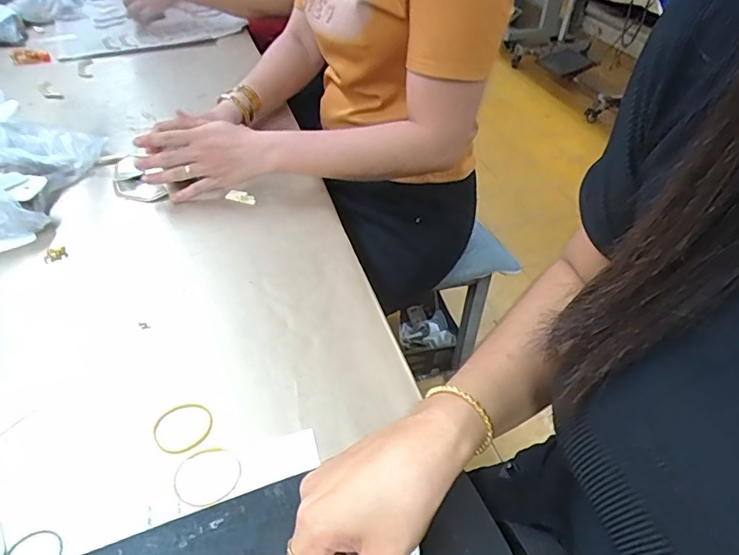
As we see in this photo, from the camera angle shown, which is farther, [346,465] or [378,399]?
[378,399]

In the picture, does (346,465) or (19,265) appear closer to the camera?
(346,465)

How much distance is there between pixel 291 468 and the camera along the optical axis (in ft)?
1.286

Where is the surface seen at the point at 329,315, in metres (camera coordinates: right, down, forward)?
(-0.040, 0.038, 0.509)

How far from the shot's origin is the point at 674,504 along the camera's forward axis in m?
0.201

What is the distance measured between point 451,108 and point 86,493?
52.0 centimetres

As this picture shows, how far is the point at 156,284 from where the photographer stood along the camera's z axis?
0.532 metres

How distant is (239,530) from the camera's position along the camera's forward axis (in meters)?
0.330

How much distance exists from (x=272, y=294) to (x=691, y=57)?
1.319ft

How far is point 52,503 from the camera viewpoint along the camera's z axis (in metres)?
0.360

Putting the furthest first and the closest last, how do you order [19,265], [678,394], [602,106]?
[602,106]
[19,265]
[678,394]

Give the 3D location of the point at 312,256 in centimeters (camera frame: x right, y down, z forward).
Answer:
(-6.3, -2.3, 57.0)

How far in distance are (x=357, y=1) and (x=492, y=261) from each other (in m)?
0.481

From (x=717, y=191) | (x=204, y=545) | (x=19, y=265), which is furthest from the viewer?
(x=19, y=265)

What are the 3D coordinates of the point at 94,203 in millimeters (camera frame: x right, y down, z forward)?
(-335, -90, 625)

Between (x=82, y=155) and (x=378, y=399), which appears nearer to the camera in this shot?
(x=378, y=399)

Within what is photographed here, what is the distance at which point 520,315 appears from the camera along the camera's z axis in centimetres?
37.2

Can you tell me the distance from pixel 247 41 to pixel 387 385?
0.982m

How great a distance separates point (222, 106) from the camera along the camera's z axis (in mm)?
719

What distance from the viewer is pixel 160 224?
24.13 inches

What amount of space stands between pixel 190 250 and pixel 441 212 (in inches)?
14.95

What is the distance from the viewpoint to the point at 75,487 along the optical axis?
1.216ft
